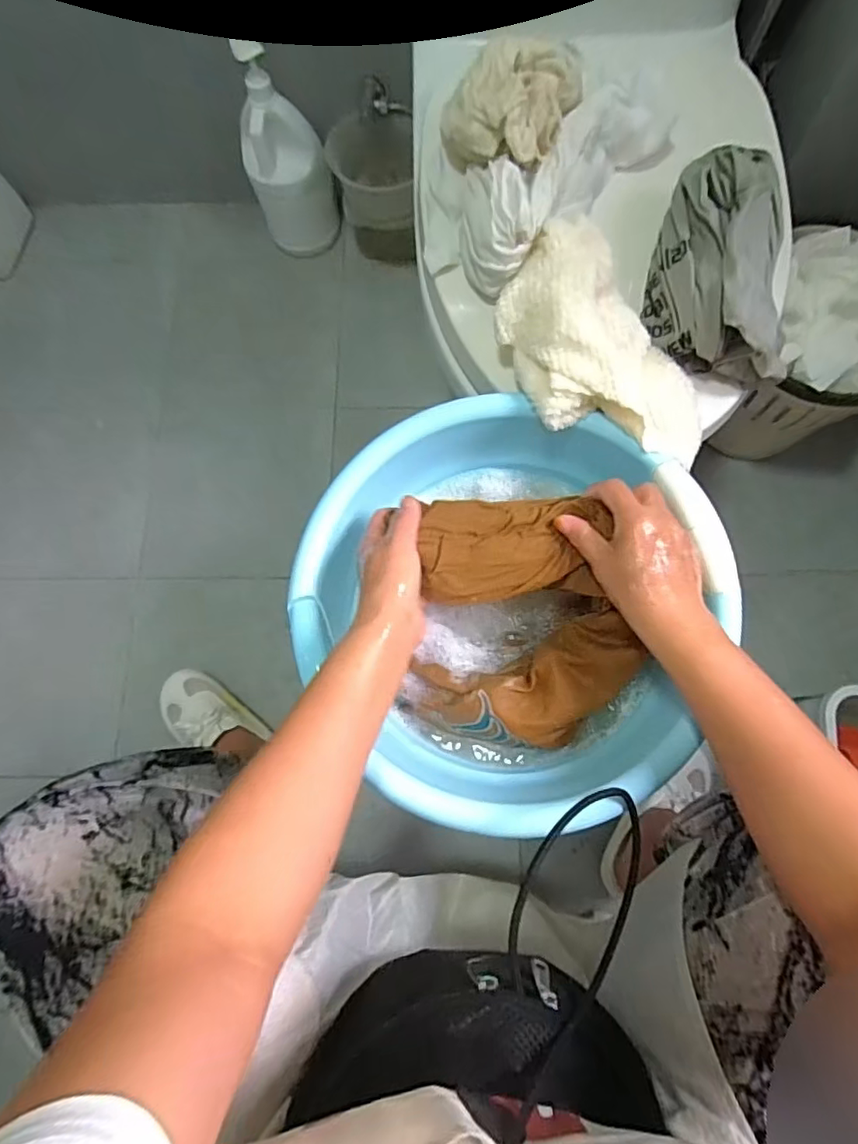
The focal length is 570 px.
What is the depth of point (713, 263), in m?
0.44
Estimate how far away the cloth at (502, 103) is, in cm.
48.6
